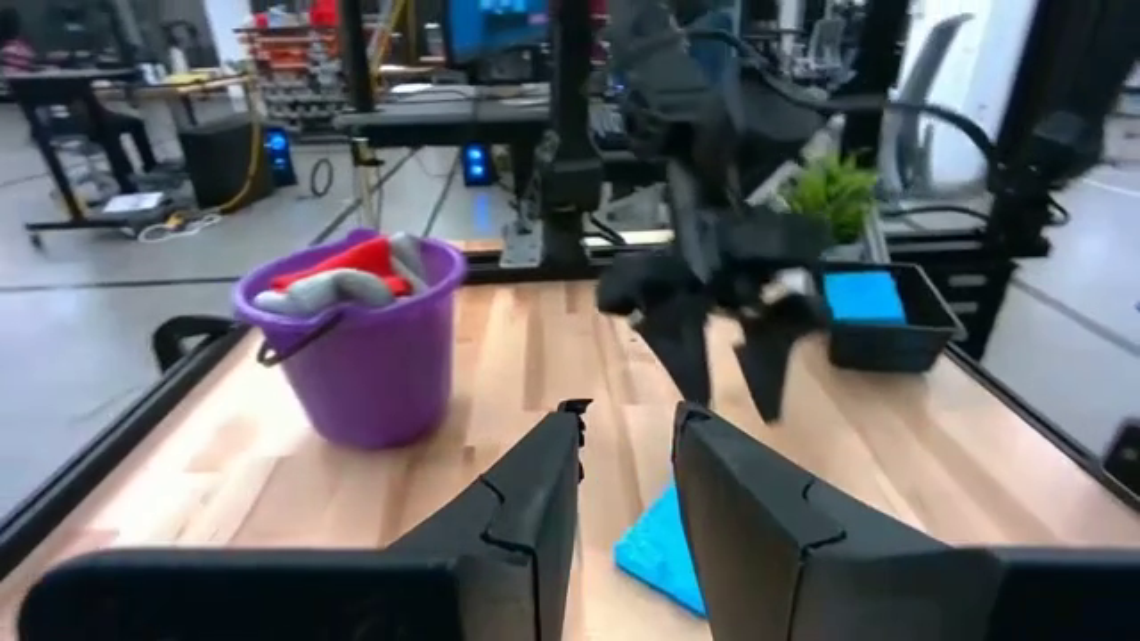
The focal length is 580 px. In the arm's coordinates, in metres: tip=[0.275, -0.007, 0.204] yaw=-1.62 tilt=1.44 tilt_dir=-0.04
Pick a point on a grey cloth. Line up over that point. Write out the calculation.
Grey cloth: at (414, 262)
Going straight down, the gripper lands: below the picture
Error right in the picture ≈ -0.147 m
Error up in the picture ≈ 0.353 m
Picture right, in the arm's axes = (cos(yaw), sin(yaw)) = (cos(-1.62), sin(-1.62)) = (-0.049, -0.999)
Picture up, in the arm's axes = (-sin(yaw), cos(yaw)) = (0.999, -0.049)
Move = error right · picture right + error up · picture up = -0.147 · (-0.049, -0.999) + 0.353 · (0.999, -0.049) = (0.360, 0.130) m
Target = tip + move = (0.275, -0.007) + (0.360, 0.130) = (0.635, 0.123) m
Distance to move = √(0.360² + 0.130²) = 0.383 m
Lined up before moving (within 0.02 m)? 0.383 ≥ 0.02, so no
